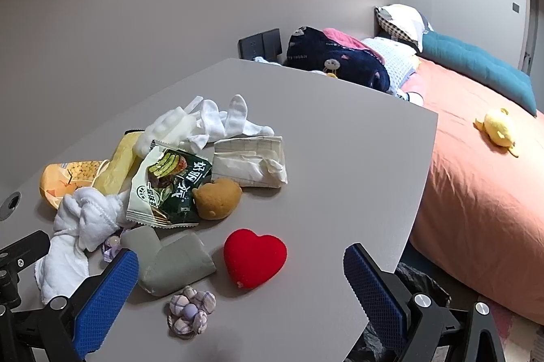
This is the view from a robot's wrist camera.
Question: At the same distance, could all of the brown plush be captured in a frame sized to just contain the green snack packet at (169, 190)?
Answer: Yes

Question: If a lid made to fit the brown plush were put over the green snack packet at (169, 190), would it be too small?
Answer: Yes

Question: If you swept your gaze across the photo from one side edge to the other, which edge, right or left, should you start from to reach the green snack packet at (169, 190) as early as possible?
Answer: Left

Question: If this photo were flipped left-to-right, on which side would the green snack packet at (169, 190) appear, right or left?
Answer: Right

